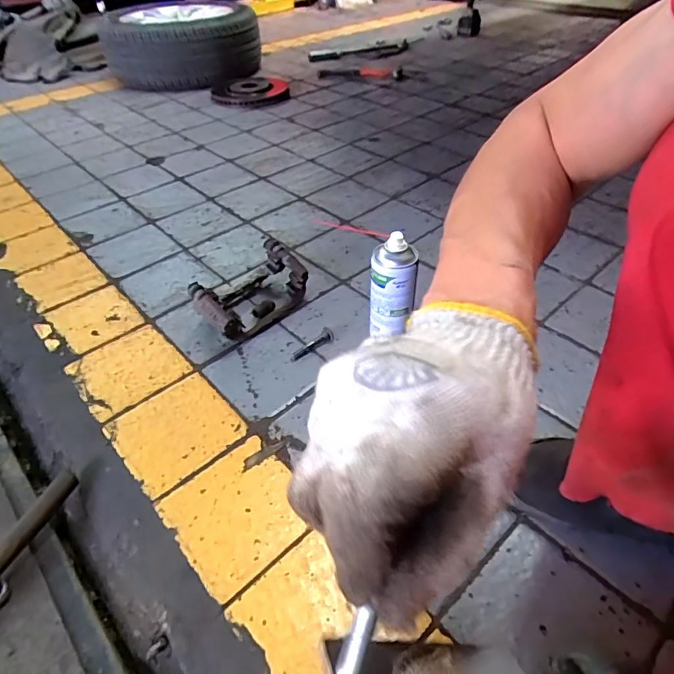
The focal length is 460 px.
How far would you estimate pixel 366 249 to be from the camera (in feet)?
2.97

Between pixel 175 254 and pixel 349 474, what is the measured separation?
2.905ft

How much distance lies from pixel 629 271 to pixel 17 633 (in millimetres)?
649

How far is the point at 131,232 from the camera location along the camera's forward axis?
100.7 cm

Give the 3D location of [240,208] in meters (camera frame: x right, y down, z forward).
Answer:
(-0.226, -0.299, 1.076)

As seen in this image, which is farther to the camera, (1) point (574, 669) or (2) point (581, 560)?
(2) point (581, 560)

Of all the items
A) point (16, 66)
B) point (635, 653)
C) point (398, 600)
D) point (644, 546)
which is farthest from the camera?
point (16, 66)

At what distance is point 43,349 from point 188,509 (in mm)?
417

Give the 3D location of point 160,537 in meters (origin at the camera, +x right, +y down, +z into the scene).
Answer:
(-0.201, 0.228, 0.525)

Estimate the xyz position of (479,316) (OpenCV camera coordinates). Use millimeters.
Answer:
(72, -10, 235)

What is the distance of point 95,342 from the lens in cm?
75.9

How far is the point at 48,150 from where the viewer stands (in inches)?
53.63

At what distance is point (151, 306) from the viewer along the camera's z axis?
2.688ft

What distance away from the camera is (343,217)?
3.414 ft

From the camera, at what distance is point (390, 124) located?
4.677 feet

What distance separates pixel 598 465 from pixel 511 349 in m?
0.27

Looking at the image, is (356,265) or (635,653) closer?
(635,653)

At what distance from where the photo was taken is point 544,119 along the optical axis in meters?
0.33

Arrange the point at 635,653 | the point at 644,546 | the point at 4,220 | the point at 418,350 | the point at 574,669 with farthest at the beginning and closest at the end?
1. the point at 4,220
2. the point at 644,546
3. the point at 635,653
4. the point at 574,669
5. the point at 418,350

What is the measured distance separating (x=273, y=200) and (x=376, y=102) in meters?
0.73

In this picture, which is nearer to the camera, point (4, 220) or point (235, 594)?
point (235, 594)

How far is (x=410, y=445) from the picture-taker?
0.16 meters

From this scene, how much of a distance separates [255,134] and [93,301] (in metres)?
0.81
